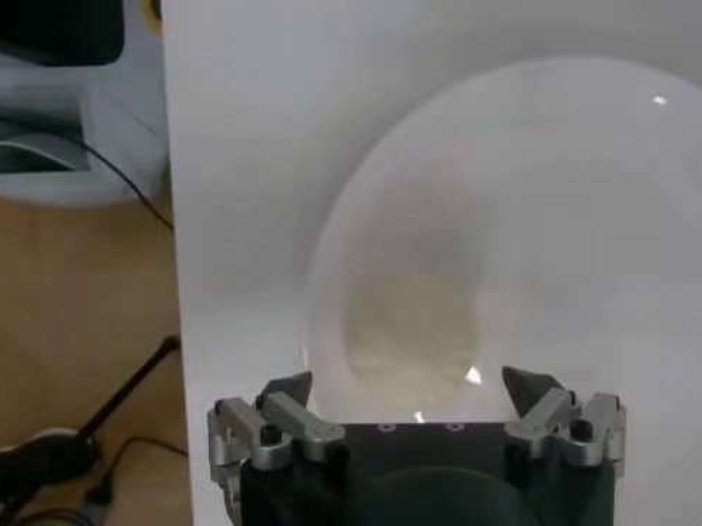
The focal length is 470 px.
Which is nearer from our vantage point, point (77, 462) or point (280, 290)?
point (280, 290)

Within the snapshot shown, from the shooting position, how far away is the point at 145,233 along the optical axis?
104.6cm

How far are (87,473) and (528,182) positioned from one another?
1.218m

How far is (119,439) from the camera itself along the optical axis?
1.114 metres

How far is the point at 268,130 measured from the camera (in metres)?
0.295

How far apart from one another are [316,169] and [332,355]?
114 millimetres

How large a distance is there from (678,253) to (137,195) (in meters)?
0.813

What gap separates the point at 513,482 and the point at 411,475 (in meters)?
0.031

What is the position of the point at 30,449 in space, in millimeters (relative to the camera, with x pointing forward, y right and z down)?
(1038, -676, 395)

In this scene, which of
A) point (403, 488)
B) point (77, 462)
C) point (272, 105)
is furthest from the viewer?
point (77, 462)

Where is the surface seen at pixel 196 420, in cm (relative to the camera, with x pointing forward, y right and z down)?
(30.8, -9.8, 10.1)

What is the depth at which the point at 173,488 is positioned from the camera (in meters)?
1.115

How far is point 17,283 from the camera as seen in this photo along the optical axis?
107.3cm

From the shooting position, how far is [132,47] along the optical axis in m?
0.788

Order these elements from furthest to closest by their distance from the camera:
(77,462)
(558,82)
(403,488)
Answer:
(77,462), (558,82), (403,488)

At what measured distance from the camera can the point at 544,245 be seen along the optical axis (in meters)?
0.284

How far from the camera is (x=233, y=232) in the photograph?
29.9 cm

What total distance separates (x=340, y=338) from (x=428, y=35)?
19.2 cm

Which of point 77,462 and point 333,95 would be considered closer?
point 333,95

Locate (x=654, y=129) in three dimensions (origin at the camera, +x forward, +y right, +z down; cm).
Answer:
(26.7, 18.1, -8.0)

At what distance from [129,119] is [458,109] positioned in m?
0.695

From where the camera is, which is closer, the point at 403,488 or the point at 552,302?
the point at 403,488

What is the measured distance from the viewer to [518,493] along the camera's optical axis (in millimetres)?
127
